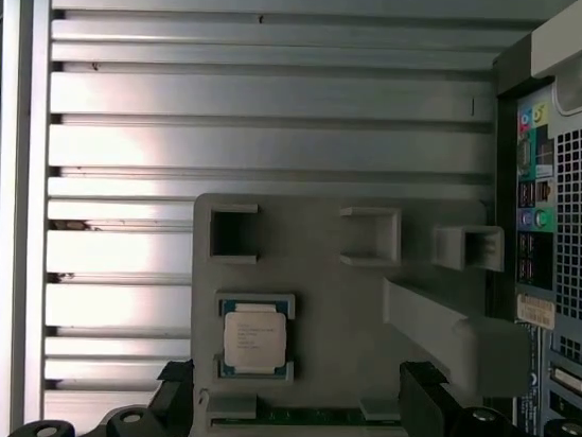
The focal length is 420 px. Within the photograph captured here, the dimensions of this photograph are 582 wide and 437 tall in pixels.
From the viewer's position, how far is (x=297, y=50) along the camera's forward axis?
1.031 ft

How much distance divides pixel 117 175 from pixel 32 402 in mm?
179

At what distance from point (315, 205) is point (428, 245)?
8.9cm

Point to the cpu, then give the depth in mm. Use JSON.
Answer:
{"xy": [254, 335], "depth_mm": 293}

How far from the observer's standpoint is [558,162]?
10.46 inches

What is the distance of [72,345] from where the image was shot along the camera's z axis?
30.6cm

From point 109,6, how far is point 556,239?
350mm

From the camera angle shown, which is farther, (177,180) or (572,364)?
(177,180)

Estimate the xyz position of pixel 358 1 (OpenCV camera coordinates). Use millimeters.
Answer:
(52, -165, 317)

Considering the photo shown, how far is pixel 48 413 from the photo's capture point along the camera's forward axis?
0.995ft

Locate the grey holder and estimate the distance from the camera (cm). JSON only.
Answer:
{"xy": [346, 296], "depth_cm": 31.2}

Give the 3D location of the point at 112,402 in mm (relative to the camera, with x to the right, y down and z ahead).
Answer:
(-132, 137, 306)

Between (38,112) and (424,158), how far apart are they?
0.29 m

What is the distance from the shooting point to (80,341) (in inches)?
12.06

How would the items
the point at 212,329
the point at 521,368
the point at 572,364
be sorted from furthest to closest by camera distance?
the point at 212,329 → the point at 572,364 → the point at 521,368

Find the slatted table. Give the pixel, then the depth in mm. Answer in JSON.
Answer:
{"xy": [252, 100], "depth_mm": 312}

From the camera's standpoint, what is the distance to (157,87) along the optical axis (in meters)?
0.31

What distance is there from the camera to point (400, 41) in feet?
1.05

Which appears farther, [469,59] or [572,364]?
[469,59]

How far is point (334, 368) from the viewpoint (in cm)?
31.1
